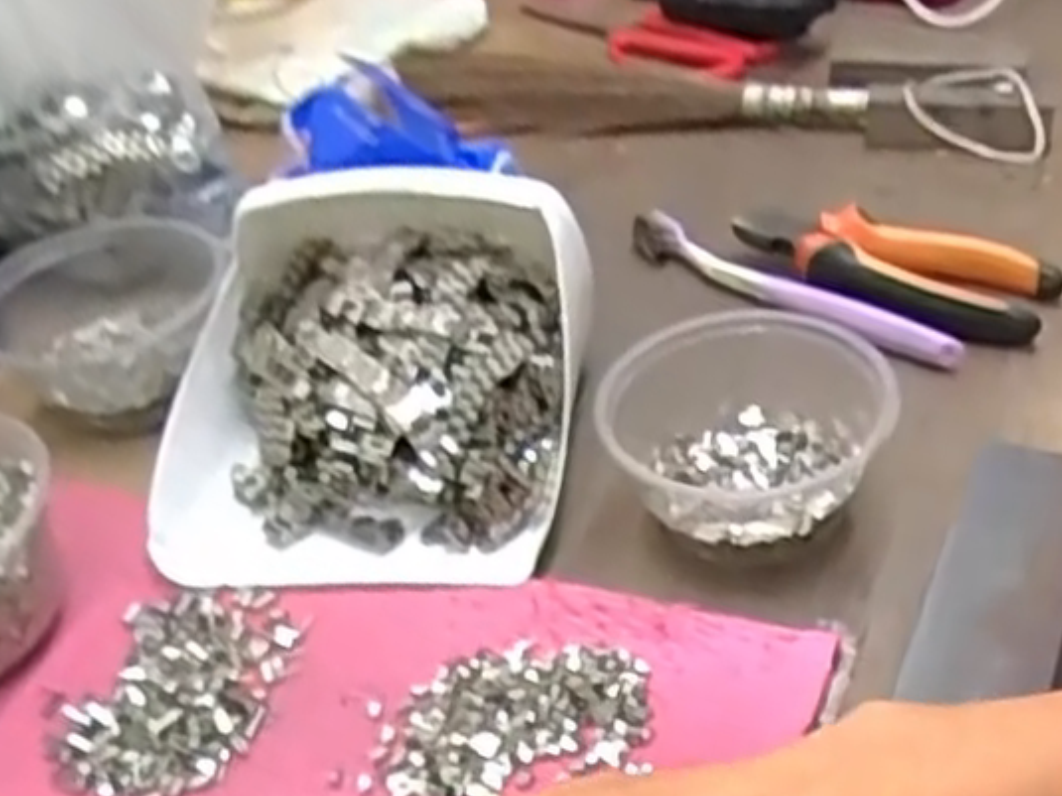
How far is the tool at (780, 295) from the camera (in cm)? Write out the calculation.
Opposite edges: (633, 226), (958, 366)
Actual span across the line of sight ≈ 16.1 cm
Apparent span = √((958 − 633)² + (366 − 226)²) = 354 px
Focal length ≈ 1340 px
Depth = focal length × actual span / apparent span = 1340 × 16.1 / 354 = 60.9 cm
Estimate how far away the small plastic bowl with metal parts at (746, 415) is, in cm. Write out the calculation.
Opposite edges: (593, 420), (897, 420)
Actual span across the line of sight ≈ 11.5 cm
Apparent span = 897 − 593 = 304 px
Depth = focal length × actual span / apparent span = 1340 × 11.5 / 304 = 50.7 cm
